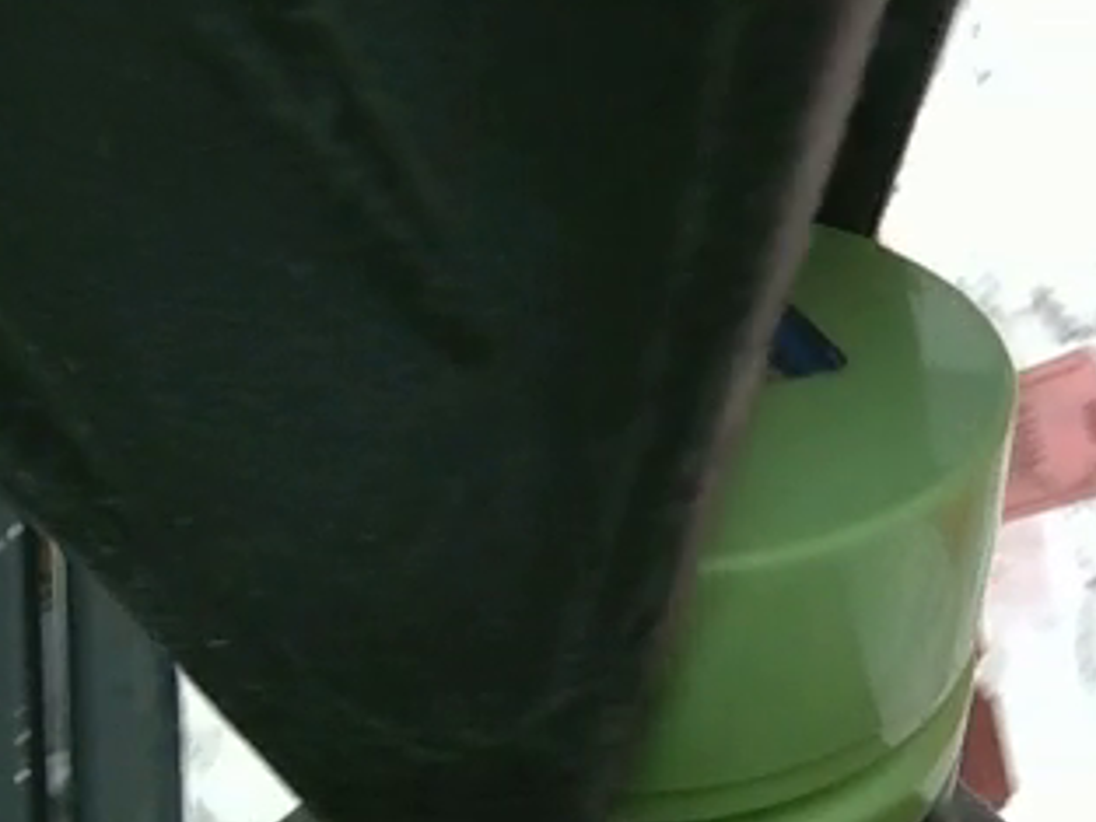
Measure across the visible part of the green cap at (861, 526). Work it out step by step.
Actual size ≈ 3.8 cm
Edges: (773, 806), (938, 282)
Apparent size = √((938 - 773)² + (806 - 282)²) = 549 px
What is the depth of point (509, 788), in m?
0.071
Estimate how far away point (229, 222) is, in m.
0.051
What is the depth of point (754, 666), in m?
0.082
